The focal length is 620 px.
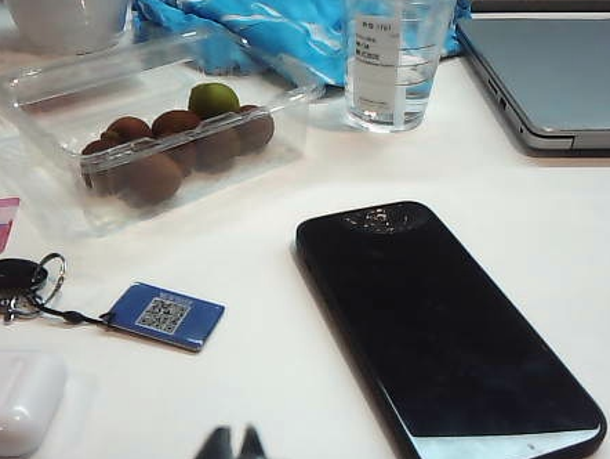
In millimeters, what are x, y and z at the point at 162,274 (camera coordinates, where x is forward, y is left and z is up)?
(326, 74, -23)

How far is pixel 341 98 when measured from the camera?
0.50 meters

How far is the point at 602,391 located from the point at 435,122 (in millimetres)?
246

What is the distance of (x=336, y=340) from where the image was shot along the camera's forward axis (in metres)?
0.29

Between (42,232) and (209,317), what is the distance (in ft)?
0.40

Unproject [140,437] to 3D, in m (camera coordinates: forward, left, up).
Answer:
(0.249, 0.065, -0.081)

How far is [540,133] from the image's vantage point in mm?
417

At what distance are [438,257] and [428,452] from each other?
11.2 centimetres

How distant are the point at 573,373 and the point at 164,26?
1.414 feet

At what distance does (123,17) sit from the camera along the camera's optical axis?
0.58 meters

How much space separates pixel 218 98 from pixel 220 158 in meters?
0.07

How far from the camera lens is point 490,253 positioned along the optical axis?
34.4 cm

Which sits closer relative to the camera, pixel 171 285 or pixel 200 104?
pixel 171 285

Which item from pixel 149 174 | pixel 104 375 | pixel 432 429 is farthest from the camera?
pixel 149 174

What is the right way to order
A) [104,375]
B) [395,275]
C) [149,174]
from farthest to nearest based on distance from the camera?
[149,174] → [395,275] → [104,375]

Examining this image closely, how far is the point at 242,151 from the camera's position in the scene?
38.0cm

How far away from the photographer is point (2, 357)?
0.25m

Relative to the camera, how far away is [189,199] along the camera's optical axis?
1.236ft

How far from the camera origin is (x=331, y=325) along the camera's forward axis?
299 mm

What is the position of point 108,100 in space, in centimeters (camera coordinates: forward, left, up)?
(48.8, 15.5, 10.2)

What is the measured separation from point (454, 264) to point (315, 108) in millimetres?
209

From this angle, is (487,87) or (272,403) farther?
(487,87)

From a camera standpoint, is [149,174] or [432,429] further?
[149,174]
